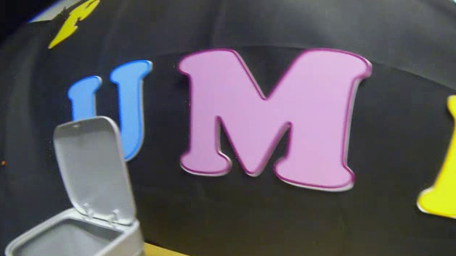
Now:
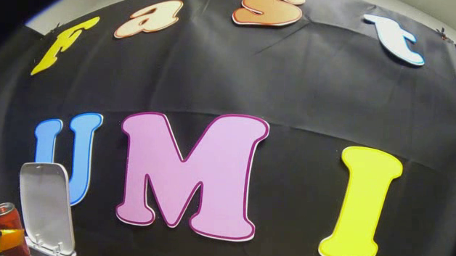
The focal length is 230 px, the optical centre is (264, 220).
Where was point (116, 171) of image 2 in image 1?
[177, 116]
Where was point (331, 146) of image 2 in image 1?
[436, 92]
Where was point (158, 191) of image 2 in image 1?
[234, 135]
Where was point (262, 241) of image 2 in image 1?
[358, 191]
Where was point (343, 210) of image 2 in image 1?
[447, 162]
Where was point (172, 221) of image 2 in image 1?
[252, 169]
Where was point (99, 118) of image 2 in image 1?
[147, 64]
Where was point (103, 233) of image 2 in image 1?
[164, 187]
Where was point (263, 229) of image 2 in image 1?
[361, 178]
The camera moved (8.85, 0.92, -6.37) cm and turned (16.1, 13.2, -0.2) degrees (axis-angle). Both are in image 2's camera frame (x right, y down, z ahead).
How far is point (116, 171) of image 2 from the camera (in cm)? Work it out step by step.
Same point in image 1: (177, 116)
Lens distortion: too large to triangulate
Estimated depth ~ 46.0 cm
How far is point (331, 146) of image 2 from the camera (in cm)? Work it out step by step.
Same point in image 1: (436, 92)
Lens distortion: too large to triangulate
Estimated depth ~ 45.1 cm
